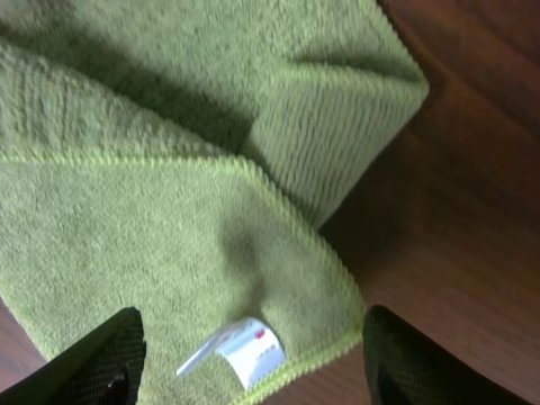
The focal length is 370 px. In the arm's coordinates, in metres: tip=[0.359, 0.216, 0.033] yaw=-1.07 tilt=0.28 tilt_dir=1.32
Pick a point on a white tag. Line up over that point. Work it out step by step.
White tag: at (243, 342)
Spot straight below the gripper: (267, 282)
Offset right in the picture: about -0.008 m
Offset up in the picture: about -0.024 m
Picture right, in the arm's axes = (cos(yaw), sin(yaw)) = (cos(-1.07), sin(-1.07)) = (0.480, -0.877)
Picture up, in the arm's axes = (-sin(yaw), cos(yaw)) = (0.877, 0.480)
Move = offset right * picture right + offset up * picture up = -0.008 * (0.480, -0.877) + (-0.024) * (0.877, 0.480) = (-0.025, -0.005) m
Target = tip + move = (0.359, 0.216) + (-0.025, -0.005) = (0.334, 0.211) m
Length of the move = sqrt((-0.025)^2 + (-0.005)^2) = 0.025 m
Lined up to begin with (within 0.02 m)? 0.025 >= 0.02, so no
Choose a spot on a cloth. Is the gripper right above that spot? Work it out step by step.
Cloth: at (143, 135)
Spot straight below the gripper: (267, 282)
Offset right in the picture: about -0.037 m
Offset up in the picture: about 0.049 m
Picture right, in the arm's axes = (cos(yaw), sin(yaw)) = (cos(-1.07), sin(-1.07)) = (0.480, -0.877)
Picture up, in the arm's axes = (-sin(yaw), cos(yaw)) = (0.877, 0.480)
Move = offset right * picture right + offset up * picture up = -0.037 * (0.480, -0.877) + 0.049 * (0.877, 0.480) = (0.025, 0.056) m
Target = tip + move = (0.359, 0.216) + (0.025, 0.056) = (0.384, 0.272) m
Length of the move = sqrt(0.025^2 + 0.056^2) = 0.061 m
Lined up (within 0.02 m)? 0.061 >= 0.02, so no
